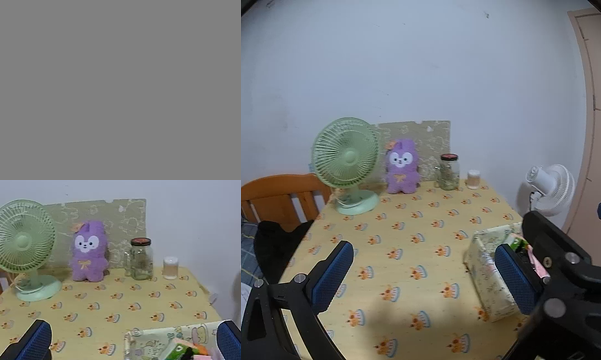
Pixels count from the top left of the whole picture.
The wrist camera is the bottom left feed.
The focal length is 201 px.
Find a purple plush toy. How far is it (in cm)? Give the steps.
Location: (89, 253)
Endpoints: (89, 221), (89, 281)
Size in pixels = 281 - 221 = 60 px
True size ~ 22.7 cm
Depth = focal length * true size / size in pixels = 201 * 22.7 / 60 = 76.0 cm
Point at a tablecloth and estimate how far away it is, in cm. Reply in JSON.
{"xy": [102, 311], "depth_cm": 54.8}
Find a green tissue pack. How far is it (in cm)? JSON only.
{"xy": [176, 353], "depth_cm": 30.0}
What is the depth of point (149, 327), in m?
0.480
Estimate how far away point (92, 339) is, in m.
0.438
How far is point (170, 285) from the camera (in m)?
0.684
